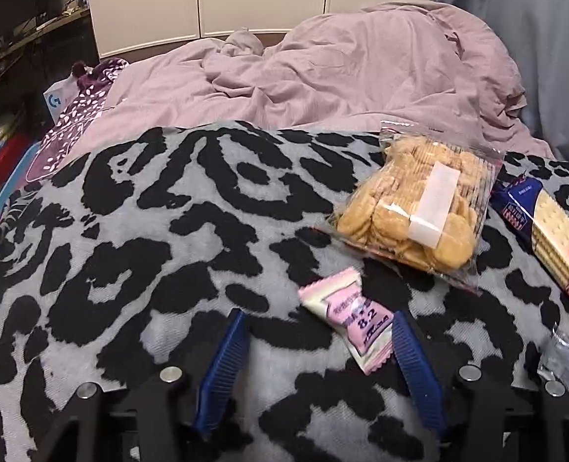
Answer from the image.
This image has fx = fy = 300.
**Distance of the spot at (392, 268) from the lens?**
5.8in.

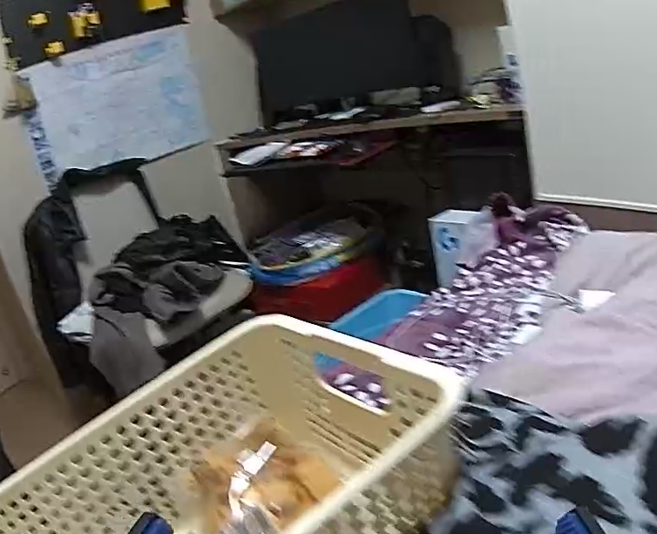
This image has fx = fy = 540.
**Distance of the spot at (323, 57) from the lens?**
75.7in.

